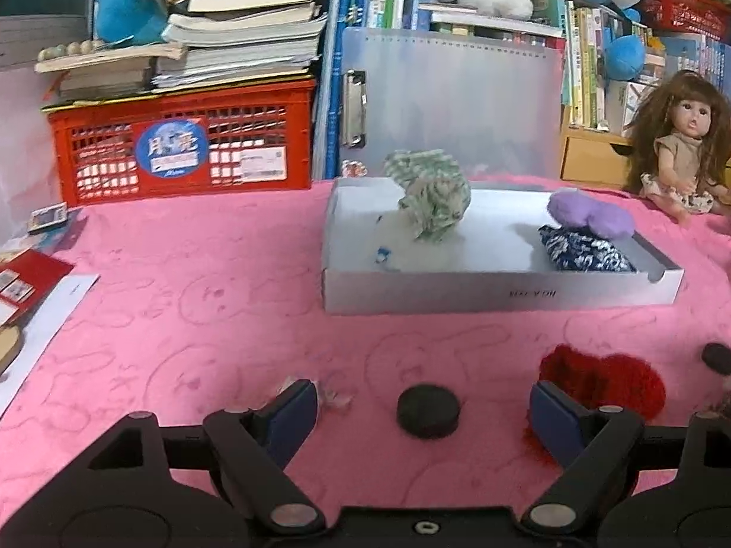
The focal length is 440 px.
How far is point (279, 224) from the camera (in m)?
0.447
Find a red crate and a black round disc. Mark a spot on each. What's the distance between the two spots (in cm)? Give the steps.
Red crate: at (185, 150), depth: about 50.0 cm
Black round disc: at (428, 411), depth: about 22.0 cm
Offset in the image plane: about 39.5 cm
Depth offset = 50.0 - 22.0 = 28.0 cm
Total distance = sqrt(offset in the image plane^2 + depth offset^2) = sqrt(39.5^2 + 28.0^2) = 48.4 cm
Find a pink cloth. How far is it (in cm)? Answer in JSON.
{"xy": [191, 310], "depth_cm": 29.4}
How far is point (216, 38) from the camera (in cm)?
43.4
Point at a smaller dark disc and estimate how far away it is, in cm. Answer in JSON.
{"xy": [720, 356], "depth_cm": 28.1}
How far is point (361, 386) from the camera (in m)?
0.247
